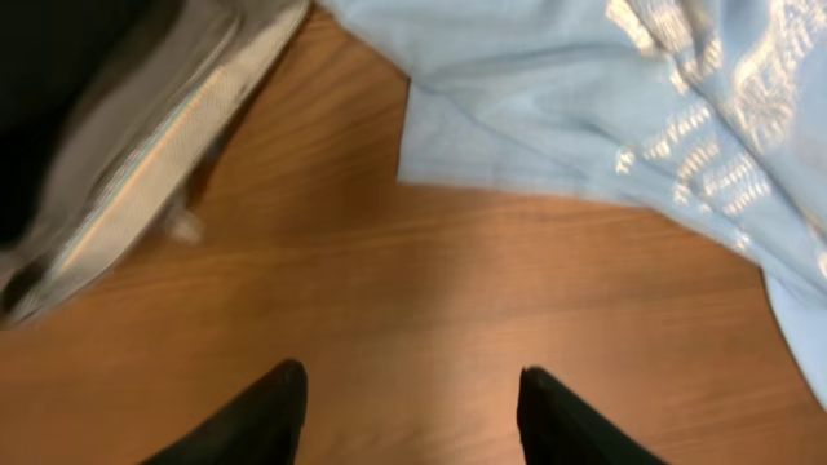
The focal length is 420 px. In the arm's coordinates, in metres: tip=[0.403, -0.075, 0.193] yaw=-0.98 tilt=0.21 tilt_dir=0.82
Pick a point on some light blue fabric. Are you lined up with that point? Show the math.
Light blue fabric: pixel (638, 102)
Spot straight below the gripper: (428, 213)
Offset right in the picture ~ 0.128 m
Offset up in the picture ~ 0.072 m
Picture right, in the arm's axes = (cos(yaw), sin(yaw)) = (cos(-0.98), sin(-0.98)) = (0.557, -0.830)
Picture up, in the arm's axes = (-sin(yaw), cos(yaw)) = (0.830, 0.557)
Move = offset right * picture right + offset up * picture up = 0.128 * (0.557, -0.830) + 0.072 * (0.830, 0.557) = (0.131, -0.066) m
Target = tip + move = (0.403, -0.075) + (0.131, -0.066) = (0.534, -0.141) m
Distance to move = sqrt(0.131**2 + (-0.066)**2) = 0.147 m
Lined up (within 0.02 m)? 0.147 >= 0.02, so no
